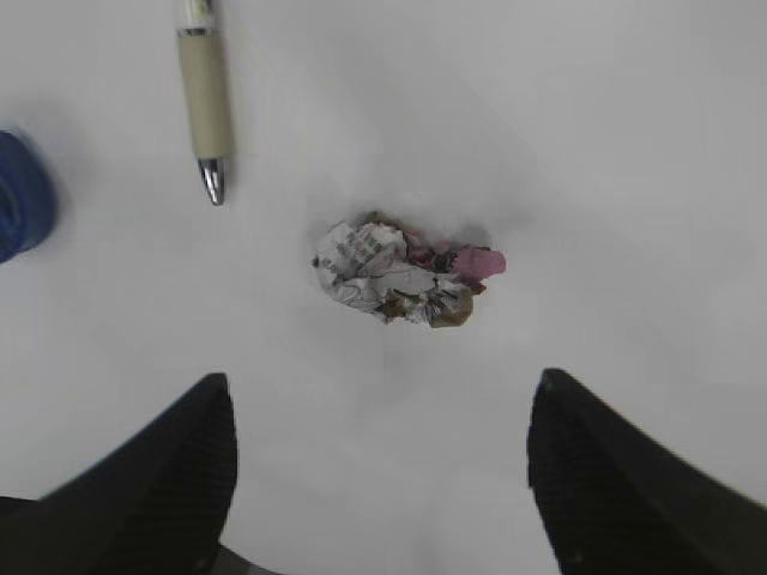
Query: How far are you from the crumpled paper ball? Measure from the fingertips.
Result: 7.6 cm
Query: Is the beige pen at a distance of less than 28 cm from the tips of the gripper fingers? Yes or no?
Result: Yes
